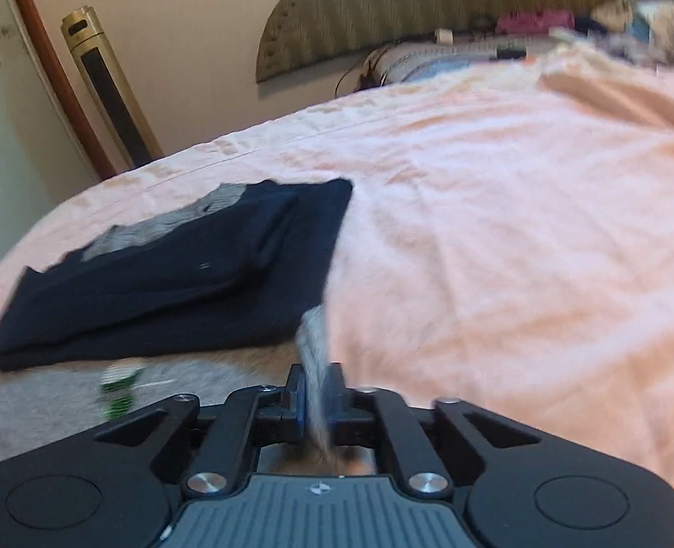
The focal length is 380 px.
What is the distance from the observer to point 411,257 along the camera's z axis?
19.9cm

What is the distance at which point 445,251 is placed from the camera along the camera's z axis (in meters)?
0.193

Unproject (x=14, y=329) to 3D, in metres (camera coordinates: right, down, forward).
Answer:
(-0.307, 0.051, 0.258)

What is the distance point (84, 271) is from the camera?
298 millimetres

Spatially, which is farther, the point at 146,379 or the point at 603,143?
the point at 603,143

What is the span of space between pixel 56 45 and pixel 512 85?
158.9 centimetres

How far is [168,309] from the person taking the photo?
0.220m

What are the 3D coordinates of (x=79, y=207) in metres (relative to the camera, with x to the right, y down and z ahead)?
(-0.473, -0.128, 0.569)

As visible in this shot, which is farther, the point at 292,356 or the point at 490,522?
the point at 292,356

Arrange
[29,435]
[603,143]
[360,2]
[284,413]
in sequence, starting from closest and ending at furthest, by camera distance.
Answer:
[284,413] < [29,435] < [603,143] < [360,2]

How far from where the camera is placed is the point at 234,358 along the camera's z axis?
0.597 ft

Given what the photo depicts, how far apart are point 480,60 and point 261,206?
0.672 metres

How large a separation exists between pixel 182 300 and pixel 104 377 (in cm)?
7.3

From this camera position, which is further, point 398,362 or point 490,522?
point 398,362

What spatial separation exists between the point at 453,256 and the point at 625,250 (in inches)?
3.75

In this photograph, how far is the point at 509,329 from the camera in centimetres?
14.4

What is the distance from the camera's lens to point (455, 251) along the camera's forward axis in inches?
7.49

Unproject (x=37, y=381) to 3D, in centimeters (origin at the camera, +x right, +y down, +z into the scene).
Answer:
(-23.1, 8.2, 21.3)

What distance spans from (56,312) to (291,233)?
220 mm

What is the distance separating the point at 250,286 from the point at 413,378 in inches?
4.37

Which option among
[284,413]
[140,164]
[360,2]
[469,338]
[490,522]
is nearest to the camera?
[490,522]

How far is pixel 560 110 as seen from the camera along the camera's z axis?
0.293 m

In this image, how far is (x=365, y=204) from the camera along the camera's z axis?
260 mm
